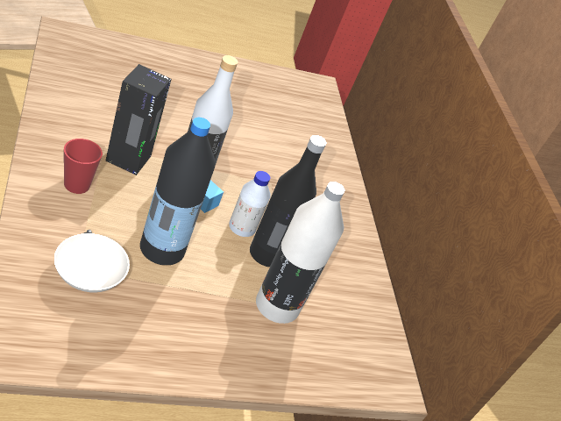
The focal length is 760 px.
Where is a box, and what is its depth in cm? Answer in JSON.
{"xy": [138, 118], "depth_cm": 147.8}
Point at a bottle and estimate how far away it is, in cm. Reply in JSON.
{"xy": [179, 196], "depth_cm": 129.9}
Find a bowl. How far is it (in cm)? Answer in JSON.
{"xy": [91, 262], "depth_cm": 136.6}
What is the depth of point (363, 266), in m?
1.591
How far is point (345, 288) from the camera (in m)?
1.529
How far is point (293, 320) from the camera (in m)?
1.423
